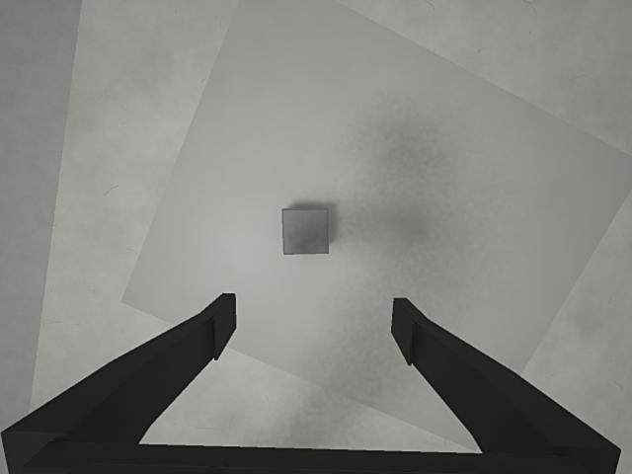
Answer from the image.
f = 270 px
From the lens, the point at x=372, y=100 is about 25.3 cm away.
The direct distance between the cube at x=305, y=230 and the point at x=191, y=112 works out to 15.8 cm.
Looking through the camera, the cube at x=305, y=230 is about 22.7 cm away.
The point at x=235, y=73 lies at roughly 24.8 cm from the camera.
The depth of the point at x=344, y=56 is 24.7 cm.
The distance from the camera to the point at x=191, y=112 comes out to 25.2 cm.
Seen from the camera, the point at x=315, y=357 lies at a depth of 28.4 cm.
